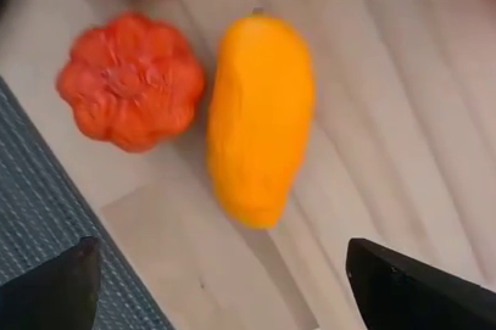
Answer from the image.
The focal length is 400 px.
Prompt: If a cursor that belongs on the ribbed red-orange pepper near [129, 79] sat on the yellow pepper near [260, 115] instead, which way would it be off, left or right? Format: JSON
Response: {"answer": "right"}

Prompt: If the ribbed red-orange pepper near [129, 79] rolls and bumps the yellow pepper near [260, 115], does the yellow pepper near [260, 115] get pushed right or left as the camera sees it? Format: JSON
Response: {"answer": "right"}

